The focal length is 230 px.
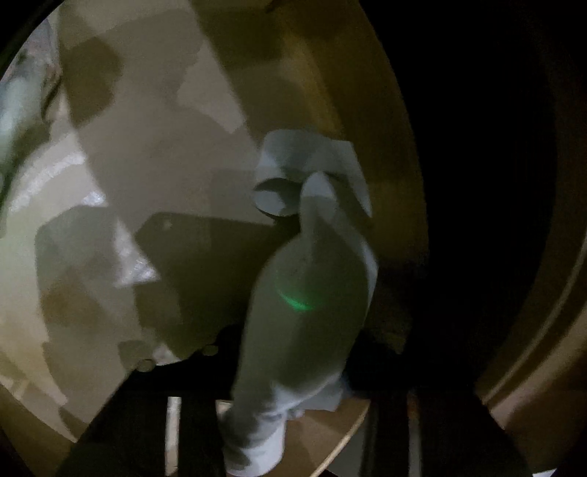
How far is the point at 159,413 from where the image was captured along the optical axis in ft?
0.153

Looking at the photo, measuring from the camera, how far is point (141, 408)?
0.046 meters

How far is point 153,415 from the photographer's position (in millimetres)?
45

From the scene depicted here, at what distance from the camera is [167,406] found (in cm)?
5.1
